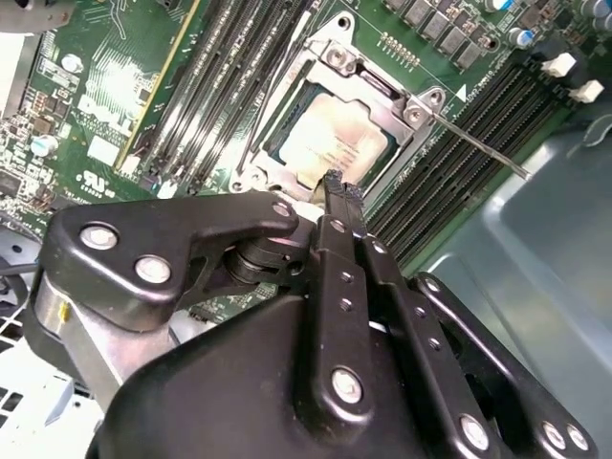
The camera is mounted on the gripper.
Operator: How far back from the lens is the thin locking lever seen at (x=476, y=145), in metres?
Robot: 0.193
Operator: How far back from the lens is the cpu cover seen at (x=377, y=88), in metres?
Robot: 0.175
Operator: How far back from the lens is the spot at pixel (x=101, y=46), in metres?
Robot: 0.168
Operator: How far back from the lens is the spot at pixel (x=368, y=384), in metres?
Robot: 0.065
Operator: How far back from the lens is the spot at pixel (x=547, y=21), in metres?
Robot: 0.167
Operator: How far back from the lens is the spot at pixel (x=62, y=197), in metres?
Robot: 0.204
